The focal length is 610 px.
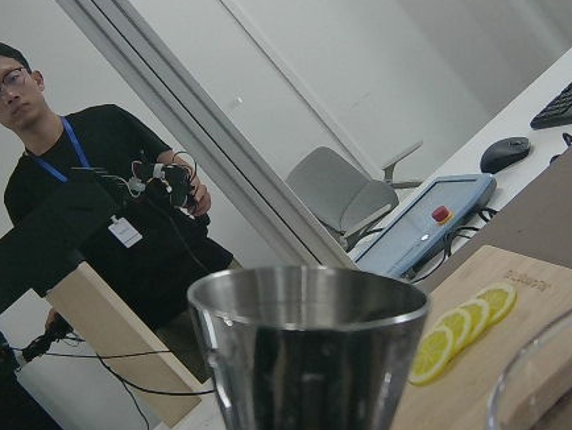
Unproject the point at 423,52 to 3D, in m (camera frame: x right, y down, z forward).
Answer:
(0.610, -0.723, 2.724)

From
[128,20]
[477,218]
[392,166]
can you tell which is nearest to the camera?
[128,20]

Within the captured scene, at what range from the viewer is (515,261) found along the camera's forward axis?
604 millimetres

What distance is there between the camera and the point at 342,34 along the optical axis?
8.717ft

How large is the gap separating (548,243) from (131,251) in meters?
1.315

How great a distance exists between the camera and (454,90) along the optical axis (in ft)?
9.046

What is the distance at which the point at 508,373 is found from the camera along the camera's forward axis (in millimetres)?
162

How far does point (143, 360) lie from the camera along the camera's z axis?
131.0 cm

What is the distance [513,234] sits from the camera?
2.279 ft

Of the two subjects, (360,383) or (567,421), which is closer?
(567,421)

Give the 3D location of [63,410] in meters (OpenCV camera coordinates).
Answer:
(-0.918, 0.809, 2.527)

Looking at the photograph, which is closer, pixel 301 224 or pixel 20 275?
pixel 301 224

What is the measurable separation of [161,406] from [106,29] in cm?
90.4

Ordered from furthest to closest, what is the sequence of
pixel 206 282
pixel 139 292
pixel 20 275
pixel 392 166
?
pixel 392 166 → pixel 139 292 → pixel 20 275 → pixel 206 282

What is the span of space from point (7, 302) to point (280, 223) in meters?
0.828

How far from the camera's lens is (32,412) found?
2426mm

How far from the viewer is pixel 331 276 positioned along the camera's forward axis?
261 mm

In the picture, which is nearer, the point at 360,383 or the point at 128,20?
the point at 360,383

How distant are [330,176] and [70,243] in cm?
124.6

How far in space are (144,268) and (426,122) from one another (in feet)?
5.077

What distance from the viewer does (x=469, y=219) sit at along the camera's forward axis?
1065 mm

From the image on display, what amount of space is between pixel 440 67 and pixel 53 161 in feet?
5.781

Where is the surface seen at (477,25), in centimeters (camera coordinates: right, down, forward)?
(85.7, -84.8, 275.7)
